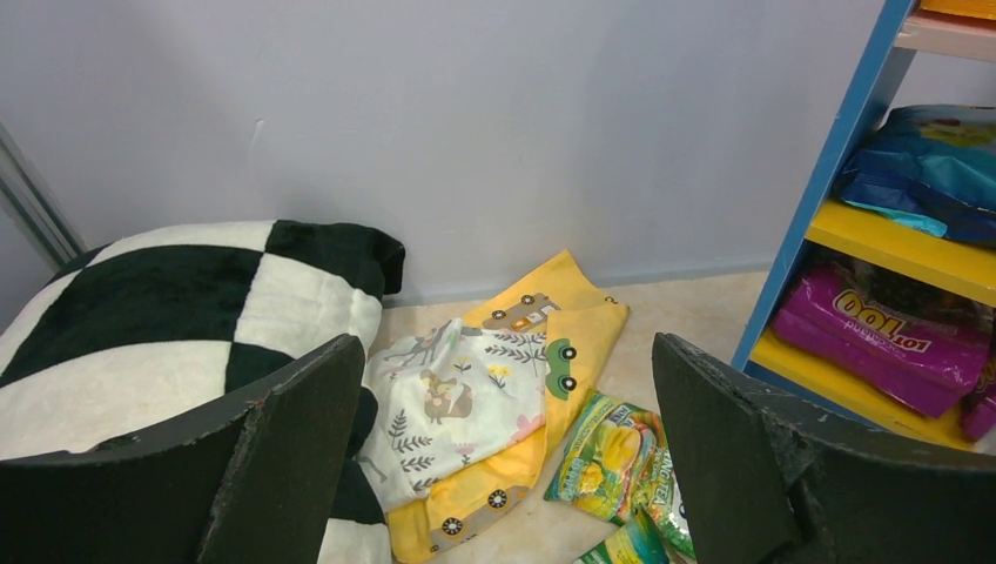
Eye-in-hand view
Input: The purple candy bag at (914, 349), left of the hand or right of it?
Output: right
Input: Should the TCP slide left or right to align with the yellow cloth at (475, 496)?
Output: left
